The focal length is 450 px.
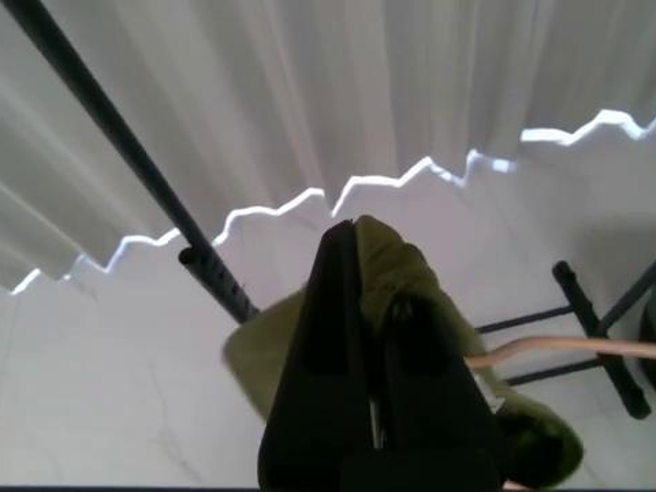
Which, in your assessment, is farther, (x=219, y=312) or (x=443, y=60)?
(x=219, y=312)

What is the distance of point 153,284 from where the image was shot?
4.652 ft

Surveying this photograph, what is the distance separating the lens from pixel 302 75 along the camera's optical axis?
106.9 cm

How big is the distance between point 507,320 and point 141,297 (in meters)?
1.104

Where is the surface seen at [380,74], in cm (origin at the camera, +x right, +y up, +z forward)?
(13.5, 43.3, 110.8)

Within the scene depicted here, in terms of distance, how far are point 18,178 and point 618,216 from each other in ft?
5.516

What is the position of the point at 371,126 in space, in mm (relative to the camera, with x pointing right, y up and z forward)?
(126, 341, 1255)

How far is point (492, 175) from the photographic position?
1.416 metres

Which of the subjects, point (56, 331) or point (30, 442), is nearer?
point (30, 442)

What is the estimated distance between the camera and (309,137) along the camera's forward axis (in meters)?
1.208

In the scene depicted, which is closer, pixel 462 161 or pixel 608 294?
pixel 608 294

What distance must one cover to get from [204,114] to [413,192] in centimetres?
69.1

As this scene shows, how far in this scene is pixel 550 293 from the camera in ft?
3.891

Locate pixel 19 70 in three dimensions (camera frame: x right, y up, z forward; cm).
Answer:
(-66.4, 38.0, 92.6)

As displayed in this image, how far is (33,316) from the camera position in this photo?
56.57 inches

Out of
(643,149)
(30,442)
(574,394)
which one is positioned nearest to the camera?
(574,394)

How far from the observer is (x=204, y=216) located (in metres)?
1.412

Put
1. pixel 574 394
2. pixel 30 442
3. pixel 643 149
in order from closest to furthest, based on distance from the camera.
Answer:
pixel 574 394 < pixel 30 442 < pixel 643 149

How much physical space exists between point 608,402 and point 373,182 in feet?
2.890

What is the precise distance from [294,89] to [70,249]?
0.938m

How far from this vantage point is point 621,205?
1285 millimetres

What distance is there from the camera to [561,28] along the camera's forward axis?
1093 millimetres

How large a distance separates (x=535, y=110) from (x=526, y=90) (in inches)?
5.57
